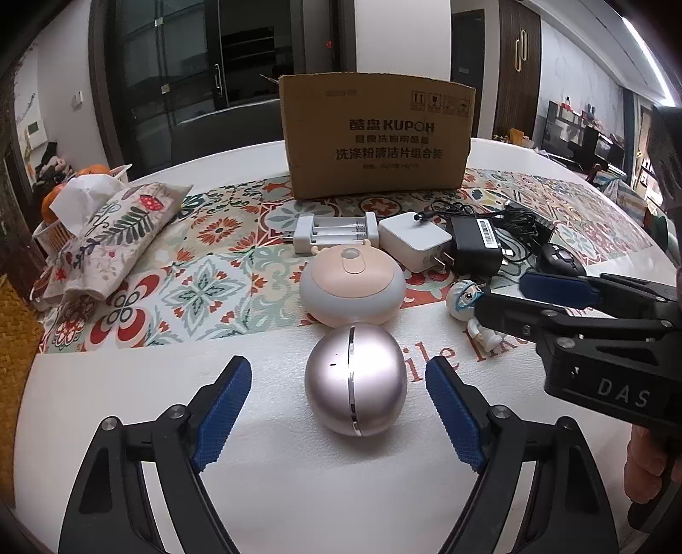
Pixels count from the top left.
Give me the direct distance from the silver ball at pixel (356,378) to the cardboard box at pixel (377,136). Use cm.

24.9 cm

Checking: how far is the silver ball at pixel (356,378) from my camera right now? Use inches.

4.4 in

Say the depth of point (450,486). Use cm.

9.5 cm

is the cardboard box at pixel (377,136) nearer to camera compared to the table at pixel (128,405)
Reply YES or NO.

NO

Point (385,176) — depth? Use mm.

283 mm

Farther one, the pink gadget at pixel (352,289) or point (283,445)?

the pink gadget at pixel (352,289)

